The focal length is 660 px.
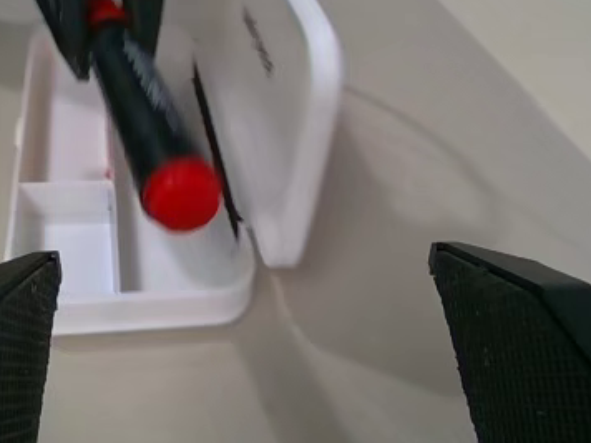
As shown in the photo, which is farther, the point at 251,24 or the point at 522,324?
the point at 251,24

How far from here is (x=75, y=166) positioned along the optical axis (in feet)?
0.98

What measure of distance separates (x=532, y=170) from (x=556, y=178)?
0.47 inches

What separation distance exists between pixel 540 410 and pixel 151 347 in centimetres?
16.9

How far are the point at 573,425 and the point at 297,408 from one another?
153mm

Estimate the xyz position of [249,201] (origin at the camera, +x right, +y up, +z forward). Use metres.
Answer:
(-0.018, 0.008, 0.251)

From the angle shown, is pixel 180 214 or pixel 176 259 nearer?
pixel 180 214

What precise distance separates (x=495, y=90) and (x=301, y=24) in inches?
9.91

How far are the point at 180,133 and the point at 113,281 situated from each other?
9.4 cm

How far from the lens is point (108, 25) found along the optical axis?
0.21 metres

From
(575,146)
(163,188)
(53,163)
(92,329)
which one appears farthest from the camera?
(575,146)

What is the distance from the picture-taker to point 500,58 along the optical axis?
17.50 inches

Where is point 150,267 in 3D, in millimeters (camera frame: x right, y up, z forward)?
(-57, -18, 254)

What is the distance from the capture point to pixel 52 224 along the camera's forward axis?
0.872 feet

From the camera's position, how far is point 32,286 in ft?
0.27

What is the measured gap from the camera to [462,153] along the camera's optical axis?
34.7 centimetres

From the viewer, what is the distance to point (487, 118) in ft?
1.25

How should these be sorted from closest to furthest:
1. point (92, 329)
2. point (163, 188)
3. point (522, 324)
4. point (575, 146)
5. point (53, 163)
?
1. point (522, 324)
2. point (163, 188)
3. point (92, 329)
4. point (53, 163)
5. point (575, 146)

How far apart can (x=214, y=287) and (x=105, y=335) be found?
4.5 centimetres

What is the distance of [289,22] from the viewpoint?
0.20 m

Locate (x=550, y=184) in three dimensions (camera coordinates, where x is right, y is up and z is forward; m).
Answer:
(0.121, 0.018, 0.337)

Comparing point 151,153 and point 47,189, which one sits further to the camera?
point 47,189

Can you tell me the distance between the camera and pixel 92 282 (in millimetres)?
243
